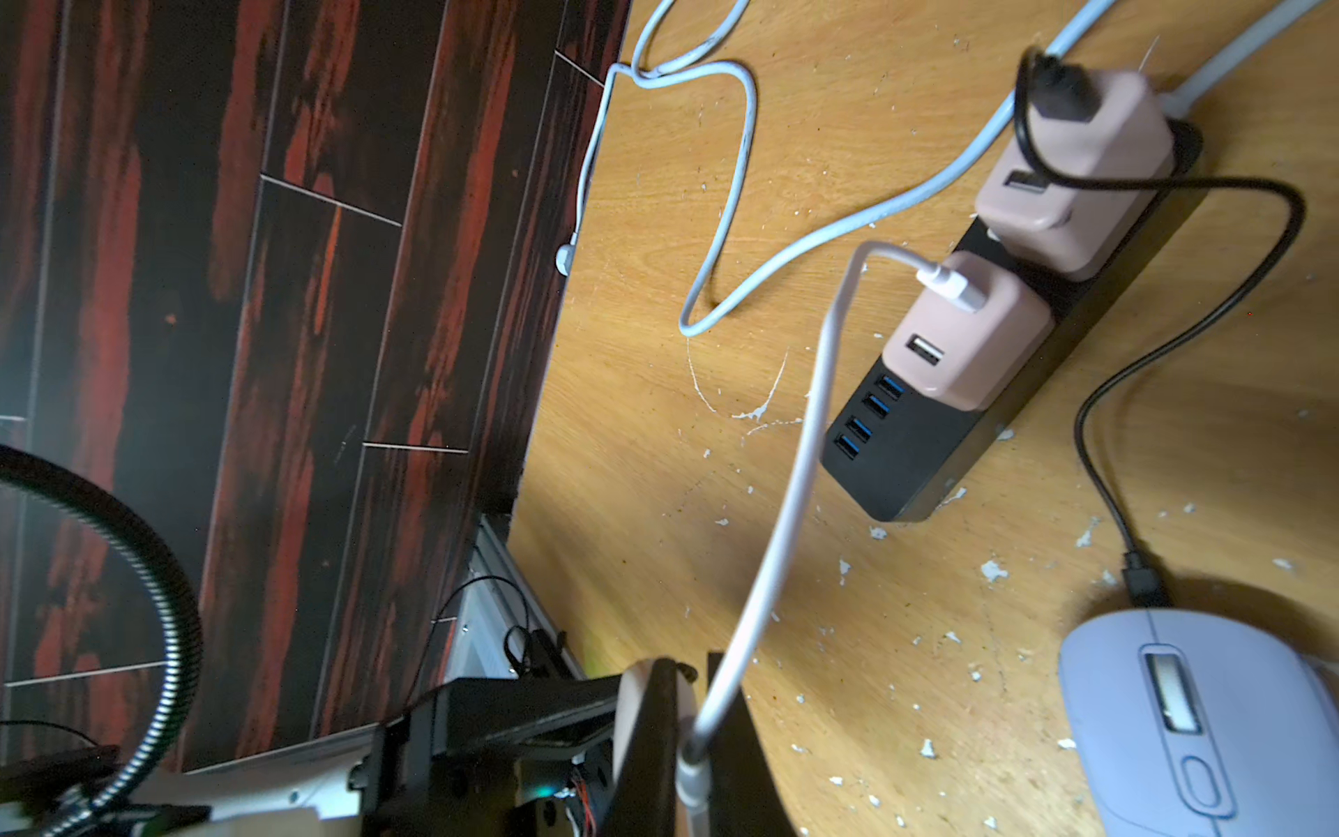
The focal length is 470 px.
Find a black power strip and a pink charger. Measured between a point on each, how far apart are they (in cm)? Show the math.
Black power strip: at (922, 448), depth ≈ 18.5 cm
Pink charger: at (971, 326), depth ≈ 13.9 cm
Difference in the image plane ≈ 3.8 cm
Depth difference = 18.5 - 13.9 = 4.6 cm
Total distance = √(difference in the image plane² + depth difference²) = √(3.8² + 4.6²) = 6.0 cm
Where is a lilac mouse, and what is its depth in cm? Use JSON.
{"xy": [1194, 723], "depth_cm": 12.8}
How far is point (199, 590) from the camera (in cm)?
47.1
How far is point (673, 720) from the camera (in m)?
0.080
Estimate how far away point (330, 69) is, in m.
0.424
